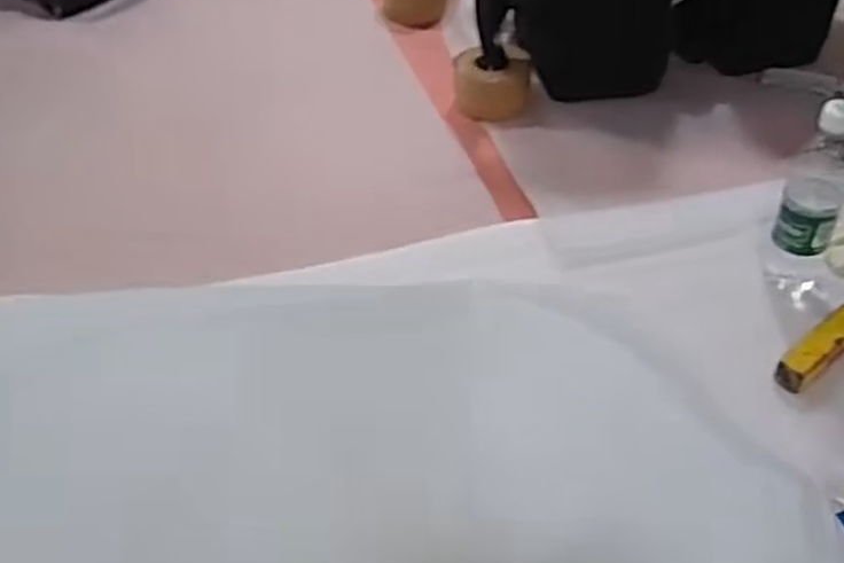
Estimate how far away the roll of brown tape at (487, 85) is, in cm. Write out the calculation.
Edges: (453, 85), (530, 85)
Physical size ≈ 11.2 cm
Apparent size = 530 - 453 = 77 px
Focal length ≈ 890 px
Distance from the camera = focal length · physical size / apparent size = 890 · 11.2 / 77 = 129.5 cm
